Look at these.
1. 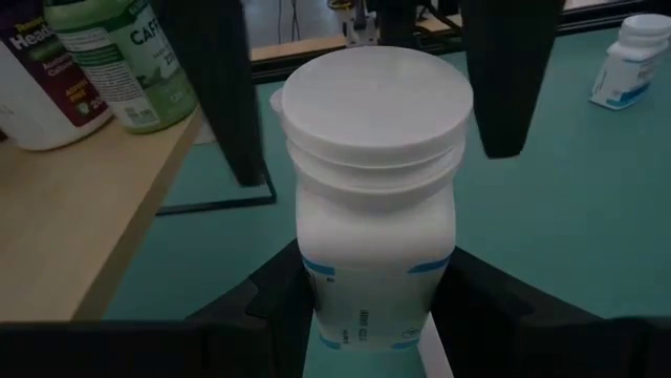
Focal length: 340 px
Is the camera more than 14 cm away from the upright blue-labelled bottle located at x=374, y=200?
No.
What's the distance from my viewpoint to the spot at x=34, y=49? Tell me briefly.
Maybe 18.9 cm.
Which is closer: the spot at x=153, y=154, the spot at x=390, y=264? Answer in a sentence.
The spot at x=390, y=264 is closer.
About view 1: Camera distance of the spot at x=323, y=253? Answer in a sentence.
I'd estimate 7.4 cm.
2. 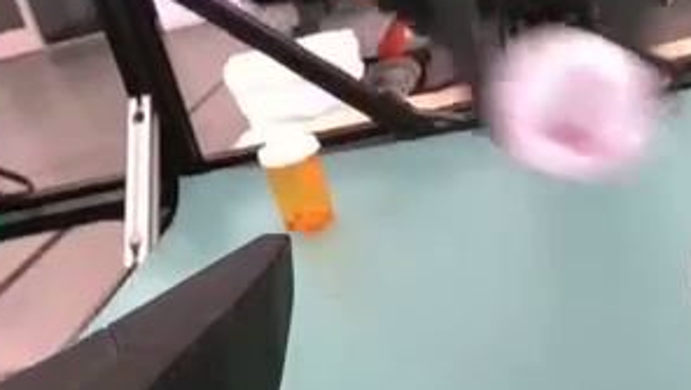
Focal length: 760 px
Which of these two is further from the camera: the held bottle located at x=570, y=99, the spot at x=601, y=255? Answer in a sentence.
The farther one is the spot at x=601, y=255.
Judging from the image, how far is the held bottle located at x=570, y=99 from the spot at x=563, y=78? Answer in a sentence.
They're about 0.5 cm apart.
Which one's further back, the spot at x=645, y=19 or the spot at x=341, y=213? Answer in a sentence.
That's the spot at x=341, y=213.
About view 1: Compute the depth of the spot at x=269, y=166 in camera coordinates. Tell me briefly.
Depth: 39.5 cm.
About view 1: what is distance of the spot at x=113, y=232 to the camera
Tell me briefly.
Roughly 14.9 cm from the viewpoint.
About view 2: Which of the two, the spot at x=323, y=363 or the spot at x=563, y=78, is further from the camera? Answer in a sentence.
It's the spot at x=323, y=363.
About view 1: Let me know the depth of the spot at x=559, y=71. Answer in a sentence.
Its depth is about 42.7 cm.
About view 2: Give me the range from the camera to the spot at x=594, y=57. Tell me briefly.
16.4 cm from the camera.
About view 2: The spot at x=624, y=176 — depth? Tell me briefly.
51.4 cm, roughly.
